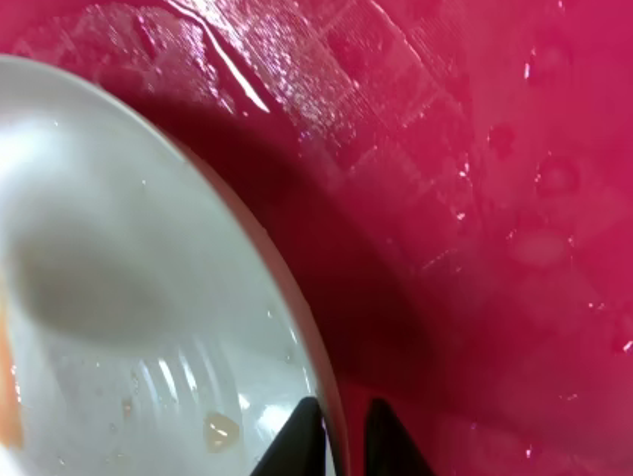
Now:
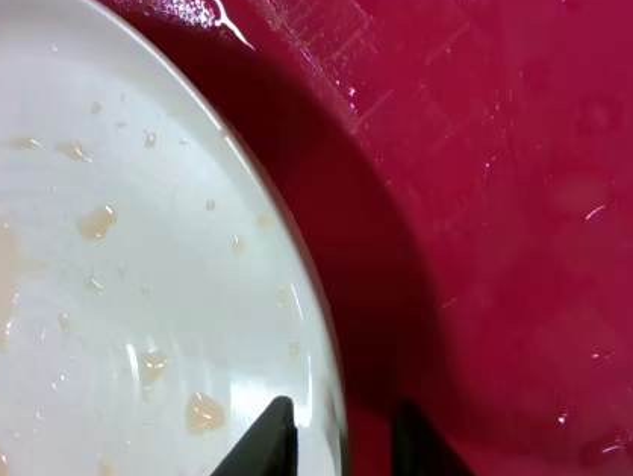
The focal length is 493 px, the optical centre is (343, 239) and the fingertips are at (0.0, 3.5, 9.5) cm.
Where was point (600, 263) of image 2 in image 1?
[561, 310]
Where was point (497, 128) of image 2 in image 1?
[466, 186]
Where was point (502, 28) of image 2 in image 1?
[471, 96]
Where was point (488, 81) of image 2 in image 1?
[458, 143]
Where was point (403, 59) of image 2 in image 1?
[383, 121]
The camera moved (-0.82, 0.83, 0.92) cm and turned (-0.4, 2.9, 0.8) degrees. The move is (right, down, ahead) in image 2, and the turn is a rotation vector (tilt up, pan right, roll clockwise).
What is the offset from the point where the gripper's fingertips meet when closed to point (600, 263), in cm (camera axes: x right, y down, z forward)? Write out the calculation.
In image 1: (561, 310)
Lens distortion: small
With the camera's turn undone = (561, 310) rotated by (0.4, -2.9, -0.8) degrees = (533, 302)
Shift in x = 533 - 600 = -67 px
Pixels from centre = 533 - 343 = 190 px
Depth = (focal length · move right - pixels from centre · move ahead) / shift = (493 · (-0.82) - 190 · 0.92) / (-67) = (-404.26 - 174.8) / (-67) = -579.06 / (-67) = 8.6 cm
Right of the camera = (x - centre x) · depth / focal length = (600 - 343) · 8.6 / 493 = 4.5 cm
Down from the camera = (y - centre y) · depth / focal length = (263 - 239) · 8.6 / 493 = 0.4 cm
Offset = (right, down, depth) - fingertips = (4.5, 0.4, 8.6) - (0.0, 3.5, 9.5) = (4.5, -3.1, -0.9) cm
Between the fingers? no
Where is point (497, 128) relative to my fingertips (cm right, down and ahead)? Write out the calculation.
In image 1: (466, 186)
Lens distortion: small
With the camera's turn undone = (466, 186) rotated by (0.4, -2.9, -0.8) degrees = (439, 182)
Shift in x = 439 - 497 = -58 px
Pixels from centre = 439 - 343 = 96 px
Depth = (focal length · move right - pixels from centre · move ahead) / shift = (493 · (-0.82) - 96 · 0.92) / (-58) = (-404.26 - 88.32) / (-58) = -492.58 / (-58) = 8.5 cm
Right of the camera = (x - centre x) · depth / focal length = (497 - 343) · 8.5 / 493 = 2.7 cm
Down from the camera = (y - centre y) · depth / focal length = (128 - 239) · 8.5 / 493 = -1.9 cm
Offset = (right, down, depth) - fingertips = (2.7, -1.9, 8.5) - (0.0, 3.5, 9.5) = (2.7, -5.4, -1.0) cm
Between the fingers? no
